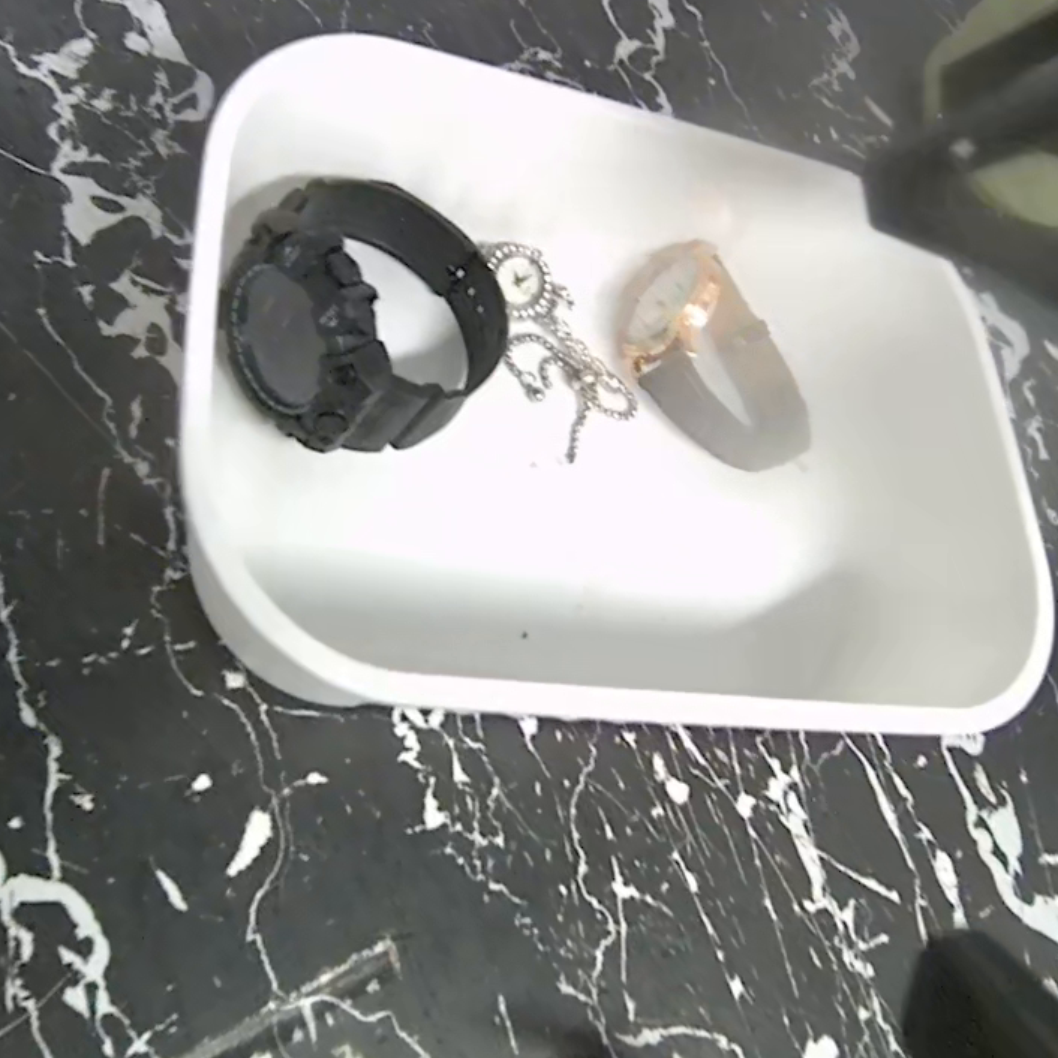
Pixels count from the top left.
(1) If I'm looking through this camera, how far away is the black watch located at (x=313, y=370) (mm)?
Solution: I'd estimate 250 mm.
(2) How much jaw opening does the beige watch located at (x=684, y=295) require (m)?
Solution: About 0.043 m.
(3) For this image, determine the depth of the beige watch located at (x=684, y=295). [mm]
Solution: Somewhere near 322 mm.
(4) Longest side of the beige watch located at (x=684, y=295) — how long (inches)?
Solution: Roughly 3.0 in.
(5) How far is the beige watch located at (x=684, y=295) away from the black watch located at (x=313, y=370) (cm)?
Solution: Around 13.4 cm, point to point.
